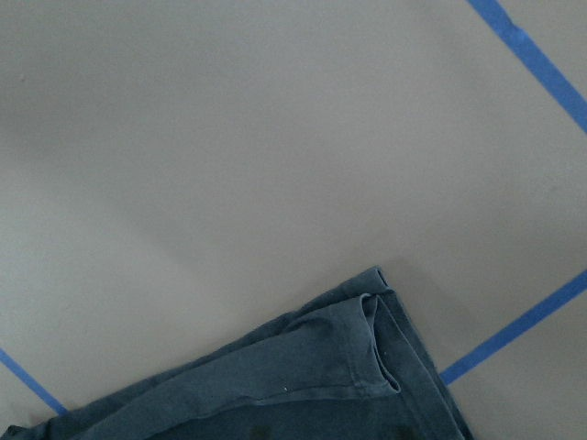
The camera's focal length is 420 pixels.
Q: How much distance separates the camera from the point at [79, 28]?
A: 0.253m
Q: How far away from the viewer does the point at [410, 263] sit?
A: 0.254m
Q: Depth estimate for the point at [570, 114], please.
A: 0.221m
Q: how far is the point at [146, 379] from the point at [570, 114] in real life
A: 0.309m
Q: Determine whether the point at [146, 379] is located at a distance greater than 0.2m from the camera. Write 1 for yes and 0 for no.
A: 1
